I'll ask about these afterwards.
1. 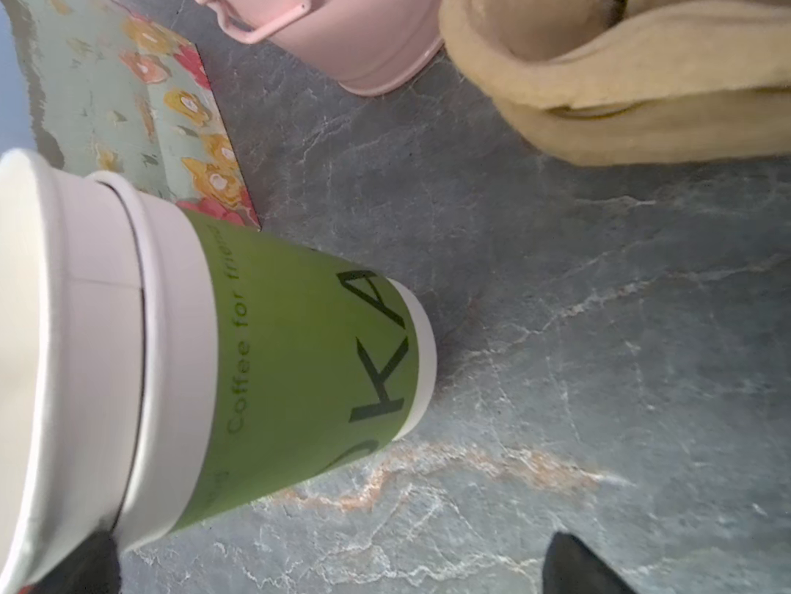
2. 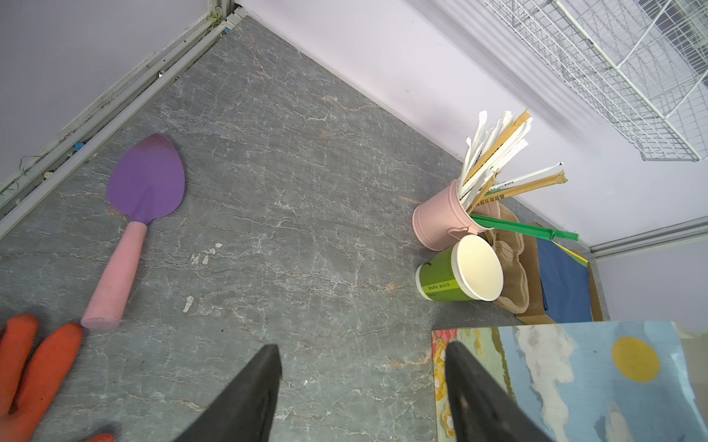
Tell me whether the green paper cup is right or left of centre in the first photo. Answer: left
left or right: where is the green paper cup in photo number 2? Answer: right
